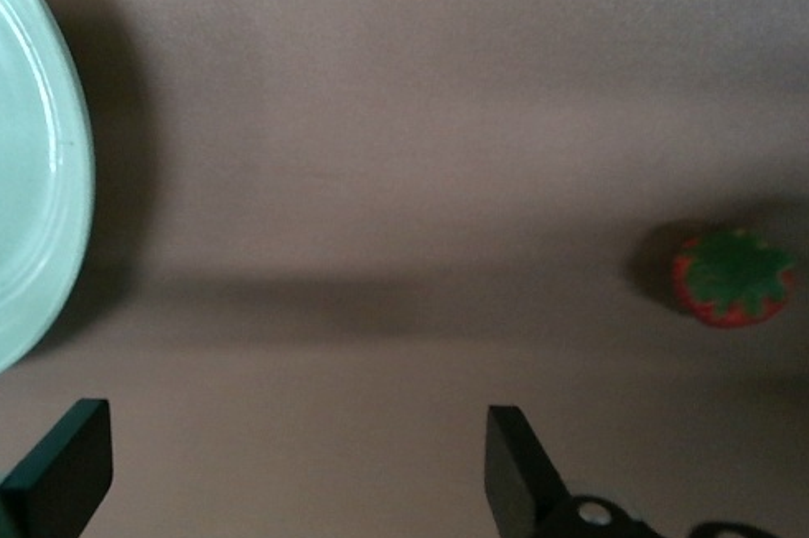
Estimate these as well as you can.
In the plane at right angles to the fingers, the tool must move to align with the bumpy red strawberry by 132 millimetres to the right and 34 millimetres up.
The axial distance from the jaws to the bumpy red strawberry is 34 millimetres.
